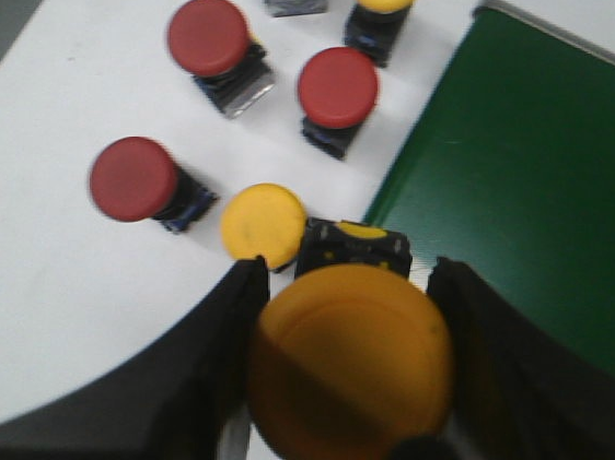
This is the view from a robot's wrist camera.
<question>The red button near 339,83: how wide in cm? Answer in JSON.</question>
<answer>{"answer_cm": 3.6}</answer>
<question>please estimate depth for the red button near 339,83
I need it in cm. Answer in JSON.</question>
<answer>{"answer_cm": 24.3}</answer>
